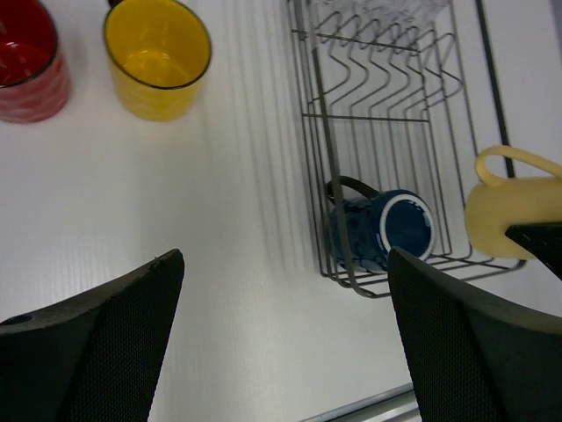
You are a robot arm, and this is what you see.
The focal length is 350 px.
* **dark blue mug (x, y):** <386, 230>
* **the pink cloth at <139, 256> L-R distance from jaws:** not in this picture
* **cream-yellow mug pixel:** <505, 215>
